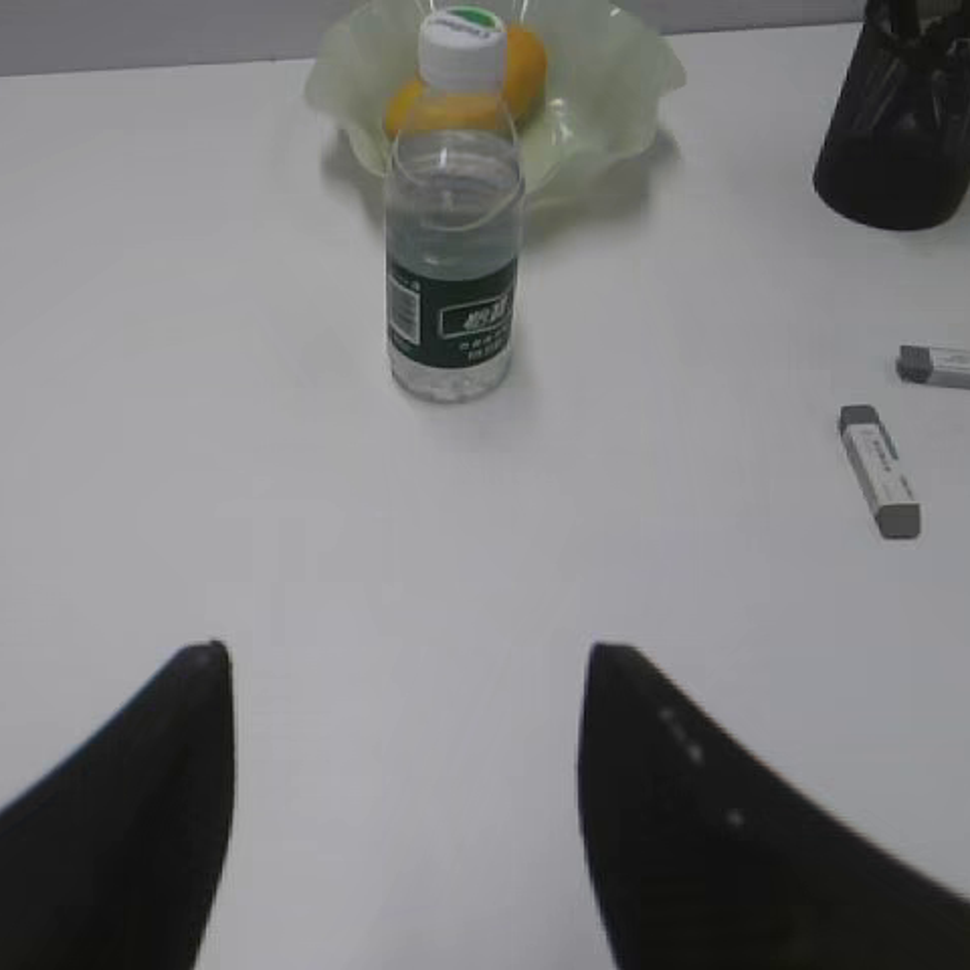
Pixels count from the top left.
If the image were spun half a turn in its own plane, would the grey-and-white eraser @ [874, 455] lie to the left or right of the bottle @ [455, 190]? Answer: left
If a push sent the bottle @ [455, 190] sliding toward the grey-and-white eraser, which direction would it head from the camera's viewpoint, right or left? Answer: right
